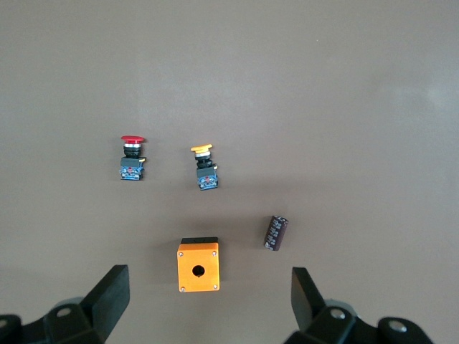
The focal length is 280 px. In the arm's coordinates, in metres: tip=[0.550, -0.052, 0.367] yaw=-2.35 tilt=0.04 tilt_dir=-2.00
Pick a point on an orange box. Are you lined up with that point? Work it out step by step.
Orange box: pixel (198, 267)
Going straight down, the gripper lands at: (216, 187)
Error right in the picture: about -0.036 m
Error up in the picture: about -0.146 m
Picture right, in the arm's axes = (cos(yaw), sin(yaw)) = (cos(-2.35), sin(-2.35)) = (-0.703, -0.711)
Picture up, in the arm's axes = (-sin(yaw), cos(yaw)) = (0.711, -0.703)
Move = error right * picture right + error up * picture up = -0.036 * (-0.703, -0.711) + (-0.146) * (0.711, -0.703) = (-0.078, 0.128) m
Goal = tip + move = (0.550, -0.052) + (-0.078, 0.128) = (0.472, 0.076) m
Distance to move = sqrt((-0.078)^2 + 0.128^2) = 0.150 m
Lined up (within 0.02 m)? 0.150 >= 0.02, so no
